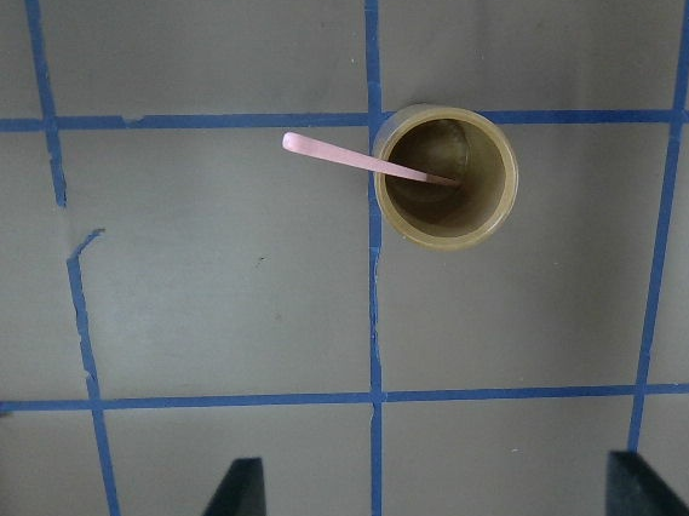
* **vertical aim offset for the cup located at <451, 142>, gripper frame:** 118 mm up
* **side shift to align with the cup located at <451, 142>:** 33 mm right
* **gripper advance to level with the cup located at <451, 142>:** 275 mm
